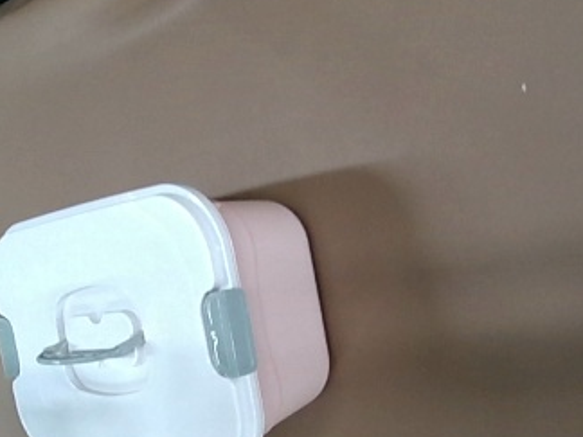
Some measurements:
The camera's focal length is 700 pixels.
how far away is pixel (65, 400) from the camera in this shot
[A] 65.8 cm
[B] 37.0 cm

[A]

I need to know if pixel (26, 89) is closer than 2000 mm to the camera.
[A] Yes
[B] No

[A]

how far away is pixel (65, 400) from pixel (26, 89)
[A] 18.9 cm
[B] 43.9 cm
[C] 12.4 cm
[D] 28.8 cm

[B]

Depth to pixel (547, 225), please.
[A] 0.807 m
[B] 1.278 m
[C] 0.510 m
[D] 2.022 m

[C]

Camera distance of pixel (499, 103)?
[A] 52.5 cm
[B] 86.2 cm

[A]

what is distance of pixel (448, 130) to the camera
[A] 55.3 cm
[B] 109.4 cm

[A]

